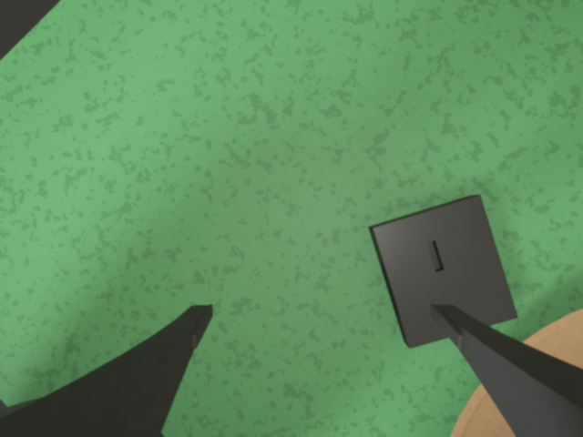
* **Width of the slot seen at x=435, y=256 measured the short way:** 0.004 metres
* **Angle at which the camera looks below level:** 87 deg
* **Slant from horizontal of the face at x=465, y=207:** 0 deg
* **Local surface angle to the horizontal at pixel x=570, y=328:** 31 deg
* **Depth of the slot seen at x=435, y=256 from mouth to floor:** 0.004 metres
